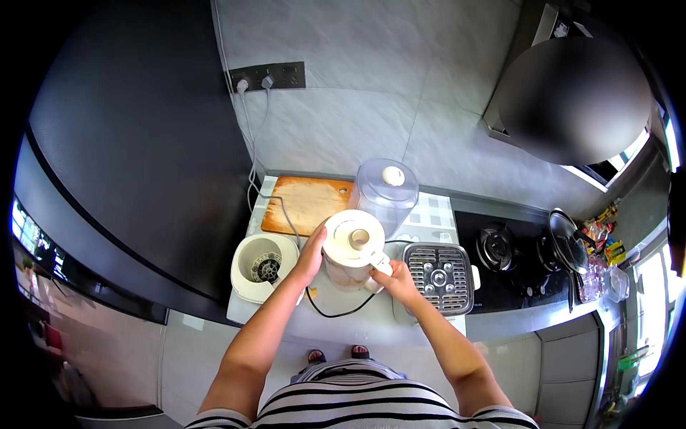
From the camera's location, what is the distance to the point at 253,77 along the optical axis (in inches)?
19.72

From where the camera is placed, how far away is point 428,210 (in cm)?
84.7

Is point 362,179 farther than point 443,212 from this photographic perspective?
No

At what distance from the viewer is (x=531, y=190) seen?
78.0 cm

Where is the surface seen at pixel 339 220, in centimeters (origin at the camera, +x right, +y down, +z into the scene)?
(-2.4, -0.5, 48.3)

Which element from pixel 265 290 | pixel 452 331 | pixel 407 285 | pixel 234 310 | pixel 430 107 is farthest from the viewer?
pixel 234 310

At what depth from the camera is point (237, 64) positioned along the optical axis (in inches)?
18.01

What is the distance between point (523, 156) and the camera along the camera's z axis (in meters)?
0.659

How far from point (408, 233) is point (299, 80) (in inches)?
24.88

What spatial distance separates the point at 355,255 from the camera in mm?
440

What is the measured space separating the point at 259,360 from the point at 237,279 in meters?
0.282

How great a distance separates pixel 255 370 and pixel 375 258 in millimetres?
311

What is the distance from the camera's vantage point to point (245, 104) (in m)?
0.567

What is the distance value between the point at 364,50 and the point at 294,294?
59.6cm

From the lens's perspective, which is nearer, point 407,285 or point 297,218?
point 407,285

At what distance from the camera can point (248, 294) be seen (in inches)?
19.40

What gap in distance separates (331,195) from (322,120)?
289 mm

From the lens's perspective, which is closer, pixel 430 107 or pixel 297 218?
pixel 430 107

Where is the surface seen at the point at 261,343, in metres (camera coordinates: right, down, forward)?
(-0.145, 0.196, 0.297)

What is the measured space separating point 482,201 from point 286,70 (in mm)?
939

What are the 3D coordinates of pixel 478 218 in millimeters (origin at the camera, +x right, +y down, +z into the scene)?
(534, -16, 810)

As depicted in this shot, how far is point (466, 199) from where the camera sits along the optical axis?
90.0 centimetres

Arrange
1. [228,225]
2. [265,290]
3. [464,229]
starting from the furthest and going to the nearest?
[464,229], [228,225], [265,290]
